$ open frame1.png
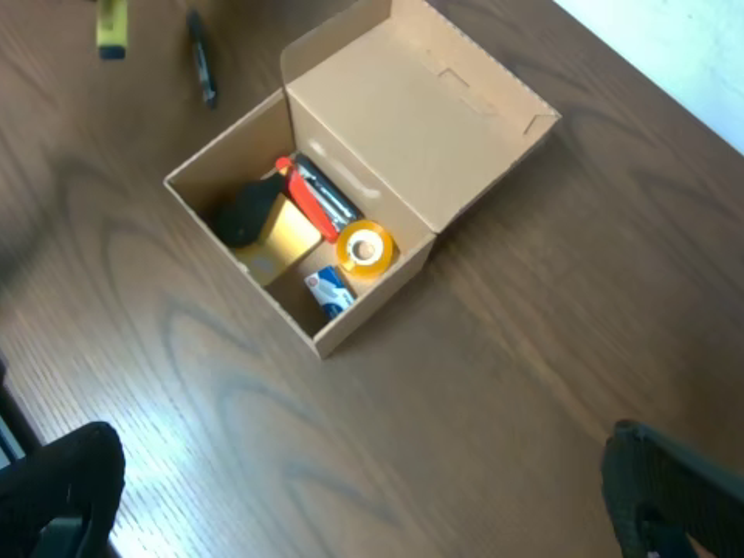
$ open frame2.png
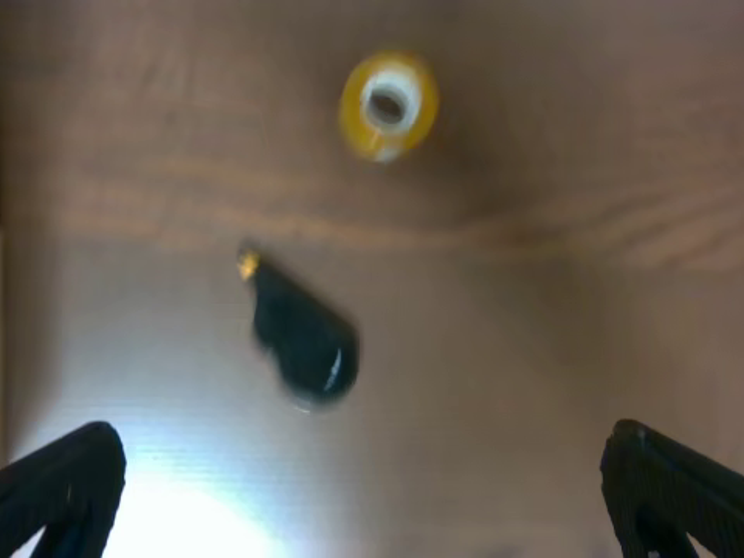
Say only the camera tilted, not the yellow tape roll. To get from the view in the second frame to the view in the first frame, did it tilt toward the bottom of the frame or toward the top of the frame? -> Toward the top of the frame
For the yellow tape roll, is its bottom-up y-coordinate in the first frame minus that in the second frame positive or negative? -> Negative
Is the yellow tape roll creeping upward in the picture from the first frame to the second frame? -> Yes
